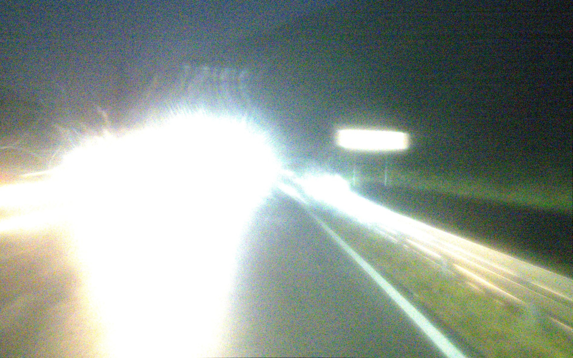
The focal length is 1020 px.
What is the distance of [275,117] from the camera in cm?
3337

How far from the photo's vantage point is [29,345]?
8314 mm

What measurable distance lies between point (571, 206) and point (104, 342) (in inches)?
389

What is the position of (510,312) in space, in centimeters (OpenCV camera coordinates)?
(205, 124, 929)

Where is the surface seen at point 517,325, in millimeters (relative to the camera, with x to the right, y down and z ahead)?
(2007, 1281, 8797)

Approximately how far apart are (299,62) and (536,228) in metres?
17.9

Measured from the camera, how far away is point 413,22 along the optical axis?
108ft

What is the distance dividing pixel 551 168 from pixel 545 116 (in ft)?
8.31

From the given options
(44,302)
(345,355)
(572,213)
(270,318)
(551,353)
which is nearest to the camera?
(551,353)

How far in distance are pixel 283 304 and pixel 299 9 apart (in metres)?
23.3

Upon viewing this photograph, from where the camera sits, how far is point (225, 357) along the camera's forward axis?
7.93 meters

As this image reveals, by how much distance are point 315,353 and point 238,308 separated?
8.21ft

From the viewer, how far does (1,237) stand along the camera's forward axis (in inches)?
784

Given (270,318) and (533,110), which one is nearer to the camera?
(270,318)

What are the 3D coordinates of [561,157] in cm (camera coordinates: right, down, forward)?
(558, -35, 2062)

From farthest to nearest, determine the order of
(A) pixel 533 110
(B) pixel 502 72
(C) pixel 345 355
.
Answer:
1. (B) pixel 502 72
2. (A) pixel 533 110
3. (C) pixel 345 355

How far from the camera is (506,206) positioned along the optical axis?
752 inches

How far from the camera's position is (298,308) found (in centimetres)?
1067

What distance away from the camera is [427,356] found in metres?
8.18

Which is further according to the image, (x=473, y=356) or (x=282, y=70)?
(x=282, y=70)

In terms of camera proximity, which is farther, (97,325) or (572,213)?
(572,213)

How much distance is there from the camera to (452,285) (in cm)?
1168

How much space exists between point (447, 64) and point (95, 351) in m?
33.6
